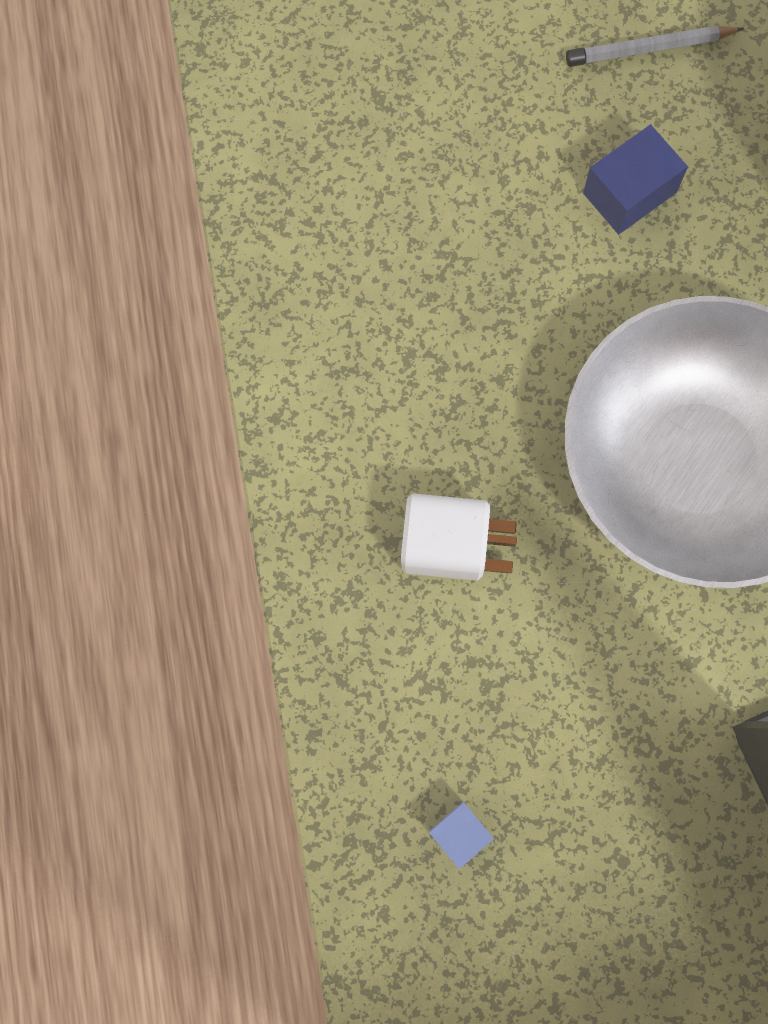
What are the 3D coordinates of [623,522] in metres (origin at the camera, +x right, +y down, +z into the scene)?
(0.129, 0.006, 0.657)

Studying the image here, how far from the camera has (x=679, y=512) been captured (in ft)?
2.196

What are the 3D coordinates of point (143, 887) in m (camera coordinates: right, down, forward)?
(-0.290, 0.453, 1.471)

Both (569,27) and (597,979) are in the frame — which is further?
(569,27)

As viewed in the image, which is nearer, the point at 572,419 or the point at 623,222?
the point at 572,419

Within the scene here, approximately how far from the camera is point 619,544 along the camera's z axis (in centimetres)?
62.5

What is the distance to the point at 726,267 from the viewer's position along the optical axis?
70.2 centimetres

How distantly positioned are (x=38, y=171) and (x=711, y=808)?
1.367m

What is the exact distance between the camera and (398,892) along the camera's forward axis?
0.638 meters

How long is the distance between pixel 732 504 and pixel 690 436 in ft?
0.145

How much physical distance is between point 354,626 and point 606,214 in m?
0.278

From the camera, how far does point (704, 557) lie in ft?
2.141

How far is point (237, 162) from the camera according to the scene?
72.7cm

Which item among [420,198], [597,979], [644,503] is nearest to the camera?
[597,979]

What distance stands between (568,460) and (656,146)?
194mm

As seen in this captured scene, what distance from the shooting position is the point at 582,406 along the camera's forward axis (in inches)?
25.84

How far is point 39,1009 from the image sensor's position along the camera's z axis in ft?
4.746
